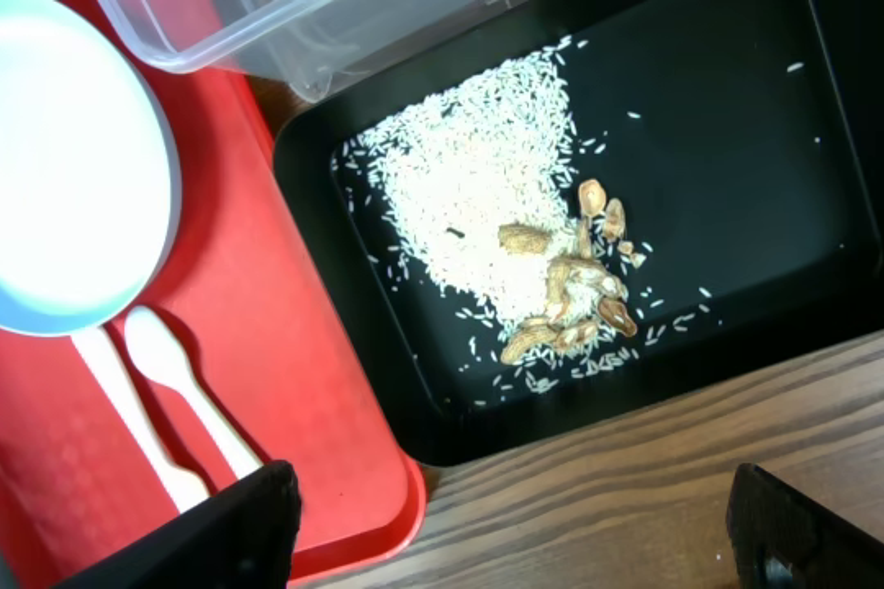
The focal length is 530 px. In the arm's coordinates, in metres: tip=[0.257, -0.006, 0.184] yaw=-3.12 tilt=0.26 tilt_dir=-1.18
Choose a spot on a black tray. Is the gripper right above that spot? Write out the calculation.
Black tray: at (796, 221)
Spot straight below the gripper: (548, 296)
Error right in the picture ≈ 0.121 m
Error up in the picture ≈ 0.039 m
Picture right, in the arm's axes = (cos(yaw), sin(yaw)) = (cos(-3.12), sin(-3.12)) = (-1.000, -0.022)
Picture up, in the arm's axes = (-sin(yaw), cos(yaw)) = (0.022, -1.000)
Move = error right * picture right + error up * picture up = 0.121 * (-1.000, -0.022) + 0.039 * (0.022, -1.000) = (-0.120, -0.042) m
New position = tip + move = (0.257, -0.006) + (-0.120, -0.042) = (0.137, -0.048) m
Distance to move = sqrt((-0.120)^2 + (-0.042)^2) = 0.127 m
Lined up (within 0.02 m)? 0.127 >= 0.02, so no
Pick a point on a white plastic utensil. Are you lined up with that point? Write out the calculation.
White plastic utensil: at (154, 349)
Spot straight below the gripper: (548, 296)
Error right in the picture ≈ -0.230 m
Error up in the picture ≈ -0.039 m
Picture right, in the arm's axes = (cos(yaw), sin(yaw)) = (cos(-3.12), sin(-3.12)) = (-1.000, -0.022)
Picture up, in the arm's axes = (-sin(yaw), cos(yaw)) = (0.022, -1.000)
Move = error right * picture right + error up * picture up = -0.230 * (-1.000, -0.022) + (-0.039) * (0.022, -1.000) = (0.229, 0.044) m
New position = tip + move = (0.257, -0.006) + (0.229, 0.044) = (0.486, 0.038) m
Distance to move = sqrt(0.229^2 + 0.044^2) = 0.233 m
Lined up (within 0.02 m)? 0.233 >= 0.02, so no
